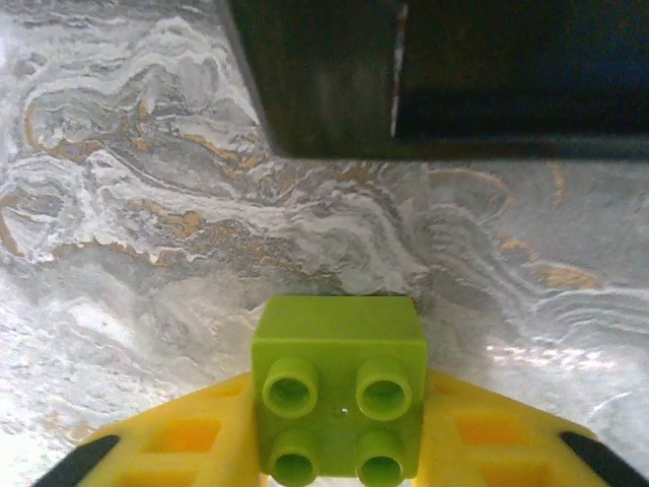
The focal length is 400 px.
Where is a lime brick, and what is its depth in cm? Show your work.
Position in the image: (339, 362)
Opposite edges: (255, 391), (423, 391)
Apparent size = 423 - 255 = 168 px
Physical size ~ 3.3 cm
Distance from the camera = focal length * physical size / apparent size = 400 * 3.3 / 168 = 7.9 cm
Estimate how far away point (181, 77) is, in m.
0.079
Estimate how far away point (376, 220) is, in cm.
8.3
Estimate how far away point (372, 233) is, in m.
0.084
